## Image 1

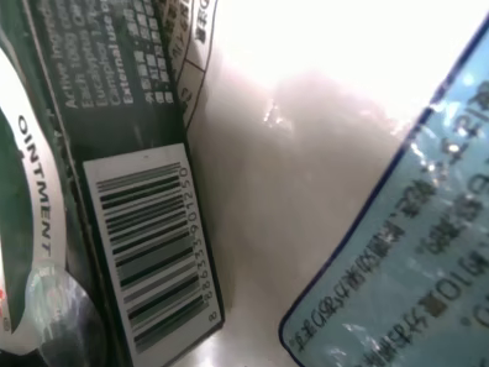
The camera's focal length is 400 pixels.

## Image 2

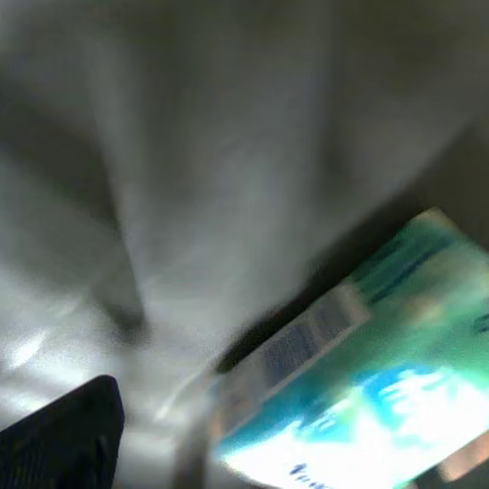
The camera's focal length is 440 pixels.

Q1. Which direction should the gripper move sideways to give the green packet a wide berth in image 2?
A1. left

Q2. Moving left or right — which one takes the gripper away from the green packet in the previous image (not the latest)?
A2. right

